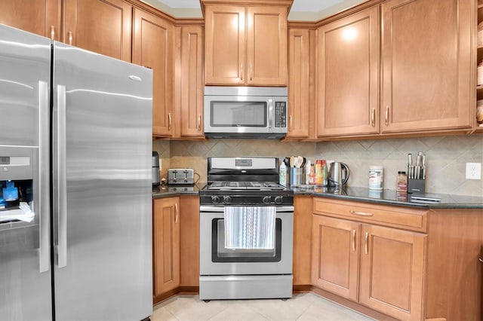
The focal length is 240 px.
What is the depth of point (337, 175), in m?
2.33
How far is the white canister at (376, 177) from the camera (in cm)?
205.3
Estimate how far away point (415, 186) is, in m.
1.89
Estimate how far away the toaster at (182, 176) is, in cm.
237.9
